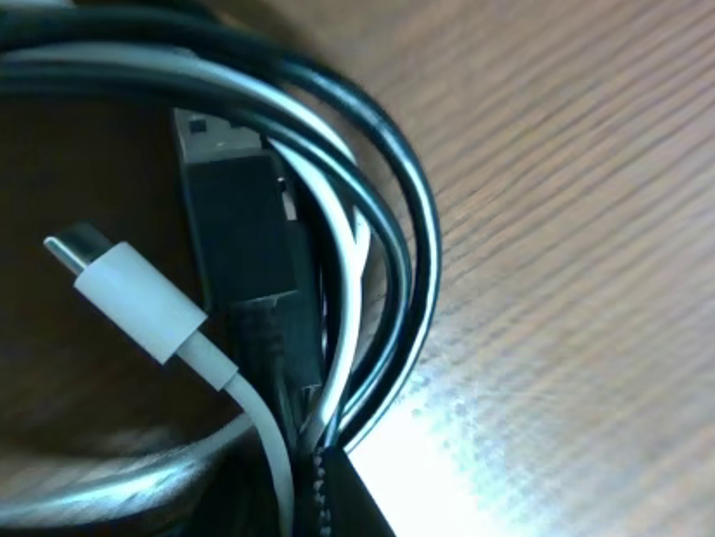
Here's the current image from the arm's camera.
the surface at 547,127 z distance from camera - 0.12 m
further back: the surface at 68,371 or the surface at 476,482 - The surface at 476,482
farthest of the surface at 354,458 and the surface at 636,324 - The surface at 636,324
